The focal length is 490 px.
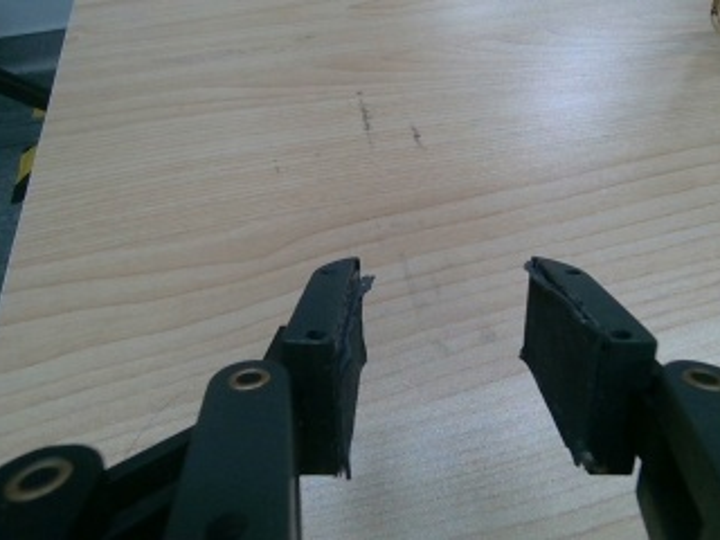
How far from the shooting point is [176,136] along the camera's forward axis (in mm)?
232

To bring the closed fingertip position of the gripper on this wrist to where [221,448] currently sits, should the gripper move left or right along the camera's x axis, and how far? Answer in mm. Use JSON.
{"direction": "left", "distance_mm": 34}

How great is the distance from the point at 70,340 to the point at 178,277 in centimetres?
4.1

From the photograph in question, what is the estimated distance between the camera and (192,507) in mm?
52

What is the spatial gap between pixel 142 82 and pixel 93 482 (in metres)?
0.246

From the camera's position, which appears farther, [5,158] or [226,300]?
[5,158]

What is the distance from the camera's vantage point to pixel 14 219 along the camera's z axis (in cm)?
105.3

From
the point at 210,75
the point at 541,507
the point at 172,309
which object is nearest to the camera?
the point at 541,507

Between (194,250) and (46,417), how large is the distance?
73 mm

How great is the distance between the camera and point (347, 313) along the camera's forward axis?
3.54 inches

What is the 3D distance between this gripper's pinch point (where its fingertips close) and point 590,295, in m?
0.037

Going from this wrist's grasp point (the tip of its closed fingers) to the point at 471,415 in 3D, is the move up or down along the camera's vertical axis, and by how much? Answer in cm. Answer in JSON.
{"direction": "down", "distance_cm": 3.7}

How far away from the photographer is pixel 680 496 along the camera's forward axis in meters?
0.062

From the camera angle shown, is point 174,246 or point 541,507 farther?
point 174,246

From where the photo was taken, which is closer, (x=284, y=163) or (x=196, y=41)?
(x=284, y=163)

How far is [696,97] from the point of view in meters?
0.222

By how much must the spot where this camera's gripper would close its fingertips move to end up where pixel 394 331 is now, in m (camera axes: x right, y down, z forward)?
(-0.005, 0.014, 0.055)

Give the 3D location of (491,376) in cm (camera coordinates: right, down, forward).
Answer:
(4.3, 3.4, 15.5)

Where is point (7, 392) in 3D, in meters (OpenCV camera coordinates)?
(-0.115, 0.040, 0.167)

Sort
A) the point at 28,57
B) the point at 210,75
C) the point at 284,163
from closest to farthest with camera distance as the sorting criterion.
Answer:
the point at 284,163 < the point at 210,75 < the point at 28,57

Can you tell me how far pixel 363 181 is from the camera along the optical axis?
208 mm

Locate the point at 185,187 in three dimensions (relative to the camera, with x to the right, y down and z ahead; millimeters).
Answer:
(-74, -35, 213)

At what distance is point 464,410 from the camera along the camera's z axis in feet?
0.492

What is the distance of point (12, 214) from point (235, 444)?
122.9 centimetres

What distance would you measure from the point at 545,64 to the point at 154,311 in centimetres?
21.8

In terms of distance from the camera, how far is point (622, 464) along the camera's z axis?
0.078m
